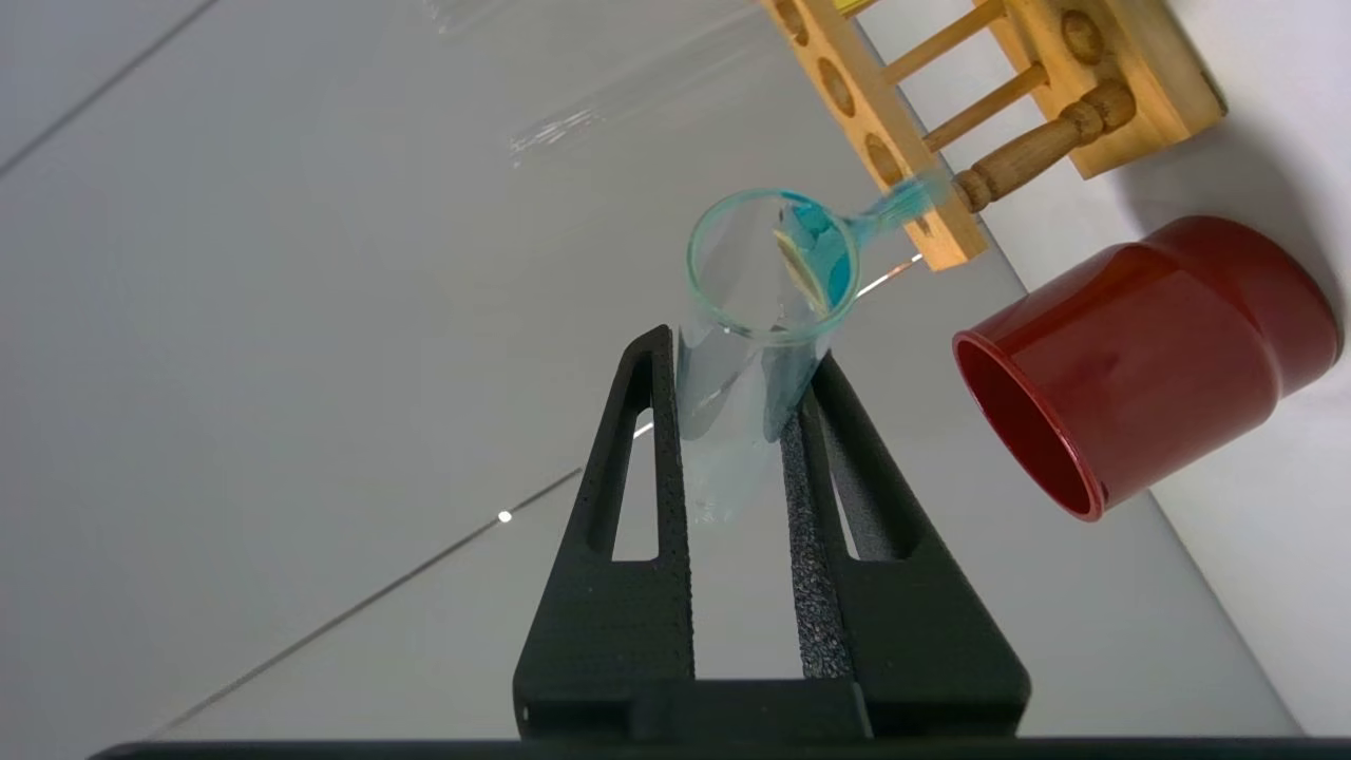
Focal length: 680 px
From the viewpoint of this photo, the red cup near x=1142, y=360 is 21.6 cm away.
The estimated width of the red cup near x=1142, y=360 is 7.6 cm.
